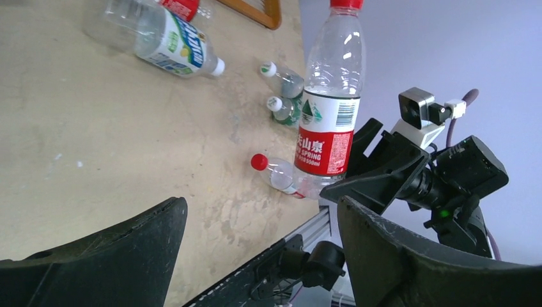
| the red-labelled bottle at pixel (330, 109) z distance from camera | 28.0 centimeters |
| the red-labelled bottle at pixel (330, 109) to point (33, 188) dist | 31.0 centimeters |
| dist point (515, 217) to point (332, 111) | 62.4 centimeters |
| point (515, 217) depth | 62.1 centimeters |
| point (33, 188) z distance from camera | 27.4 centimeters |
